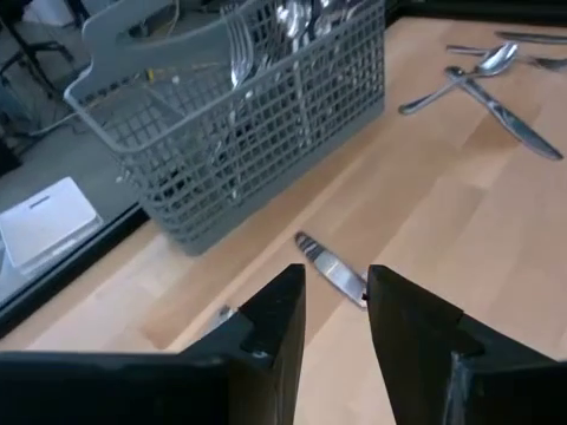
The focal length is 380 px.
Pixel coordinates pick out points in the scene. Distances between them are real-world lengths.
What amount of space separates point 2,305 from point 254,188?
0.886 ft

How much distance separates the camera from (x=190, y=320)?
331 millimetres

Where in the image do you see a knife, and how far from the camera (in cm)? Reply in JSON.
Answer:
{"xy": [330, 270], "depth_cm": 33.5}

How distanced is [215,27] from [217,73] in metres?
0.045

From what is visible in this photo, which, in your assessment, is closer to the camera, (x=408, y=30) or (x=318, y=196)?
(x=318, y=196)

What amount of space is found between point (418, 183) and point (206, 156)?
213 millimetres

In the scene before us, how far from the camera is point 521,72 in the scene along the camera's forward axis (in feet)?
1.602

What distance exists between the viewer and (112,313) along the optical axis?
1.168 feet

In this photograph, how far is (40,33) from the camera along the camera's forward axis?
12.326 feet

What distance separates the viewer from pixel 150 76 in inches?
14.61

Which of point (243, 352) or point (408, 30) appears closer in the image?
point (243, 352)

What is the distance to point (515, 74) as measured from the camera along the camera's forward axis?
1.603 feet

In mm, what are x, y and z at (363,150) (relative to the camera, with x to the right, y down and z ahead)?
(93, -72, 447)

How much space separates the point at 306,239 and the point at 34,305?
27.5 cm

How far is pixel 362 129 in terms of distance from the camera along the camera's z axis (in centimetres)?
47.6

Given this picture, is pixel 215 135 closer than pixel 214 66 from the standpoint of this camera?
Yes

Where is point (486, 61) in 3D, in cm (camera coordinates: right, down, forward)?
(26.5, -19.7, 49.5)

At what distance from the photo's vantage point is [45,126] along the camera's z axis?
277.8cm
